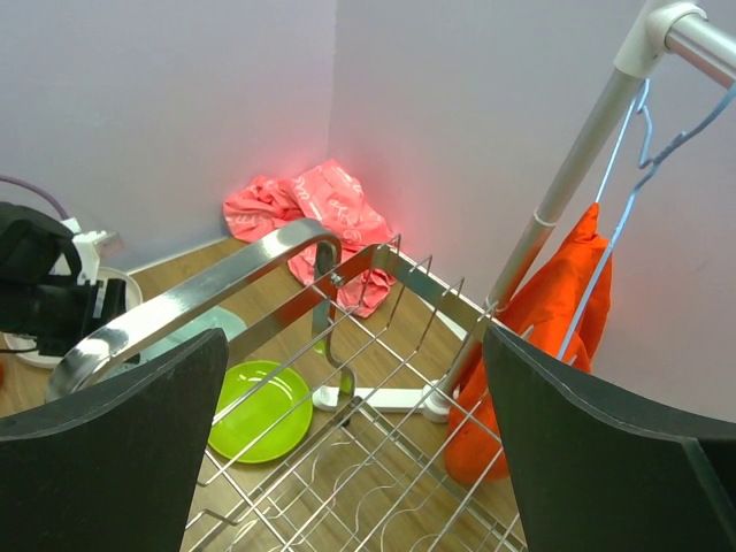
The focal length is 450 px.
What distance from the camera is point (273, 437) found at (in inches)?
23.84

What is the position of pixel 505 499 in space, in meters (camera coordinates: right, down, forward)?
(0.171, 0.281, 0.570)

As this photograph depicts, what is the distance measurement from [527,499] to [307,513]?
52.1 cm

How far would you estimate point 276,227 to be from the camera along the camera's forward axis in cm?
81.1

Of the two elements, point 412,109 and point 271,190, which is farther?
point 271,190

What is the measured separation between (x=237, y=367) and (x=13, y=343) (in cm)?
32.1

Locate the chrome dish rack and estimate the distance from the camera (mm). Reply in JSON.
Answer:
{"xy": [230, 288], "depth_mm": 254}

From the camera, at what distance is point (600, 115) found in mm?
317

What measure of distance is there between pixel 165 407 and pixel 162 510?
0.023 meters

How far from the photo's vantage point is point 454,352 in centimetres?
75.4

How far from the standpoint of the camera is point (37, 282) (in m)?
0.456

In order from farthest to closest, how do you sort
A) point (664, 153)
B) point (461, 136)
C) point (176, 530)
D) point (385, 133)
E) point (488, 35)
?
point (385, 133) → point (461, 136) → point (488, 35) → point (664, 153) → point (176, 530)

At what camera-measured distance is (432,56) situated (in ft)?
2.121

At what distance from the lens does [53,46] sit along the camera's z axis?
54.3cm

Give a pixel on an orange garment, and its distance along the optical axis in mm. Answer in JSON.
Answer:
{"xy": [552, 334], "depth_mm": 384}

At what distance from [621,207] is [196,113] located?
62.6cm

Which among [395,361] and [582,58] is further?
[395,361]

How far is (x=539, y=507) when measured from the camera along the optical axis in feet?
0.329

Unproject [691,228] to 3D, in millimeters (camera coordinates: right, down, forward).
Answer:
(333, -52, 463)
